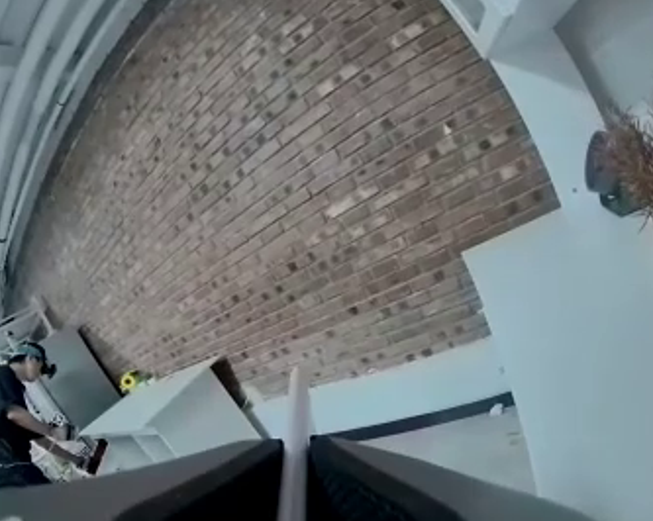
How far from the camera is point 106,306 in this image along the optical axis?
1.876 meters

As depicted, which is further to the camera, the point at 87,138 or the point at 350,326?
the point at 87,138

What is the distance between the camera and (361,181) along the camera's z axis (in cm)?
114.6

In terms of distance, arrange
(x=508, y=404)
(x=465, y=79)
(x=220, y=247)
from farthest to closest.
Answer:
(x=220, y=247) > (x=508, y=404) > (x=465, y=79)

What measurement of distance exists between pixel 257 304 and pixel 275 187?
0.581 metres

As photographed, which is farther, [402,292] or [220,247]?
[220,247]

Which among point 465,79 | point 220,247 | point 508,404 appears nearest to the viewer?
point 465,79

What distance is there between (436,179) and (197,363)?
1.681m

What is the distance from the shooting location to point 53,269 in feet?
6.657

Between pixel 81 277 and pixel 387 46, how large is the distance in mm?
2477

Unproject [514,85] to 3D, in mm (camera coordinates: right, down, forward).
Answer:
(573, -544, 785)

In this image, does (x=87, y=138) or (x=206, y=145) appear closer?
(x=206, y=145)

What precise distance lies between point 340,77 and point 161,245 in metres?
1.237

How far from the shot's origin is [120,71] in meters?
1.312

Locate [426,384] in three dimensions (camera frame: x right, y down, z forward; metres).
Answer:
(0.466, 0.557, 1.254)

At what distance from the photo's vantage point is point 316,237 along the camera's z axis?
4.132 ft

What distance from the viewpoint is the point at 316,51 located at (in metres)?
1.055

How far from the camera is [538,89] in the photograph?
76.4cm

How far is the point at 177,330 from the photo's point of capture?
168.2 cm

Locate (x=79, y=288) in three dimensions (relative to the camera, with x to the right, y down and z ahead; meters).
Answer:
(-1.999, 0.177, 1.949)

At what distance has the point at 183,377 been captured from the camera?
4.886 ft

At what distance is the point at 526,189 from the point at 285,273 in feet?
3.381

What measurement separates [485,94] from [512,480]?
1356 mm
